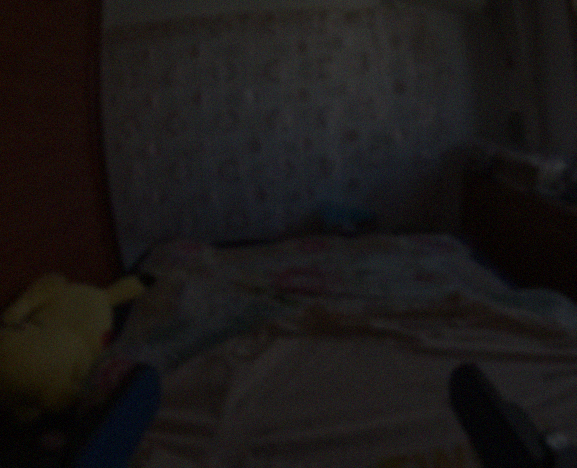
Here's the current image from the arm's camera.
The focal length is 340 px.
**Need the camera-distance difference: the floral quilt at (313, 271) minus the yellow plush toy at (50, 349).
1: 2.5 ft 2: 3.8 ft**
1: 2.5 ft

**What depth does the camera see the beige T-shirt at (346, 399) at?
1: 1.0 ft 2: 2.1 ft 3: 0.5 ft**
1: 1.0 ft

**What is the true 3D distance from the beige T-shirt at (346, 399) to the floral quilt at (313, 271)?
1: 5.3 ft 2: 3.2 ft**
2: 3.2 ft

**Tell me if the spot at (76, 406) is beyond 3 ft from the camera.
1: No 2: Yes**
1: No

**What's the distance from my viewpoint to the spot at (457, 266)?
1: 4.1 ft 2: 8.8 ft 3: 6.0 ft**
1: 4.1 ft

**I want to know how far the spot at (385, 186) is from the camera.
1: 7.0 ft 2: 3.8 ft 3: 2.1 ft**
1: 7.0 ft

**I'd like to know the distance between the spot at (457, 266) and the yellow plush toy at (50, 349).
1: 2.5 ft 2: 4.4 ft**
2: 4.4 ft

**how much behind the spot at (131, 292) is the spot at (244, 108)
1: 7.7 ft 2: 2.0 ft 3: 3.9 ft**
3: 3.9 ft

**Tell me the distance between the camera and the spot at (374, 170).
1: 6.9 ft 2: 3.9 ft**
1: 6.9 ft

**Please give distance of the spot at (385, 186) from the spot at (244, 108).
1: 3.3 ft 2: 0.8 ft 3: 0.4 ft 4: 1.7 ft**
1: 3.3 ft

